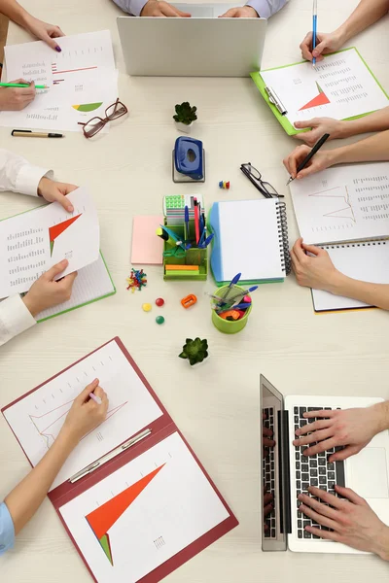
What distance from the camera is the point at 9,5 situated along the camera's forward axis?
51.2 inches

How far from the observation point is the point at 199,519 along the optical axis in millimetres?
873

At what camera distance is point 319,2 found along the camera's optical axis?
1.36m

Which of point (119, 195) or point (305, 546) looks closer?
point (305, 546)

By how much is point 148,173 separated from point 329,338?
1.89ft

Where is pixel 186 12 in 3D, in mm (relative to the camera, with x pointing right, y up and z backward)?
(-23, 767, -1312)

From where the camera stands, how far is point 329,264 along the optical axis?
1042mm

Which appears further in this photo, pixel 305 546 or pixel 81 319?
pixel 81 319

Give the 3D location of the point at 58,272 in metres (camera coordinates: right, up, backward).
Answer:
(-0.29, 0.04, -1.01)

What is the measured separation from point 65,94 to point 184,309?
2.19ft

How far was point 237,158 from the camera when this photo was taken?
1.18 metres

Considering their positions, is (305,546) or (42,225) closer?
(305,546)

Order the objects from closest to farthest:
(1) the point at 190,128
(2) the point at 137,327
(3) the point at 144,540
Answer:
1. (3) the point at 144,540
2. (2) the point at 137,327
3. (1) the point at 190,128

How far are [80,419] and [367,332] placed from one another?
24.2 inches

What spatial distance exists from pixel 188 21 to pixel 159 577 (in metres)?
1.17

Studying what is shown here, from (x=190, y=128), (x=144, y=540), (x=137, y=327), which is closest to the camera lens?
(x=144, y=540)

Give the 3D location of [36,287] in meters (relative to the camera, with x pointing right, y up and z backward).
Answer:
(-0.33, 0.01, -1.00)

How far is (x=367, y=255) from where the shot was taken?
1082 mm

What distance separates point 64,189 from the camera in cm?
110

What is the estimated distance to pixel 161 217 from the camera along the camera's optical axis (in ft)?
3.66

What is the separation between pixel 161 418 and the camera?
94 centimetres

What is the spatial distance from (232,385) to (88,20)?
3.56ft

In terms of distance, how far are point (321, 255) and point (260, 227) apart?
149 millimetres
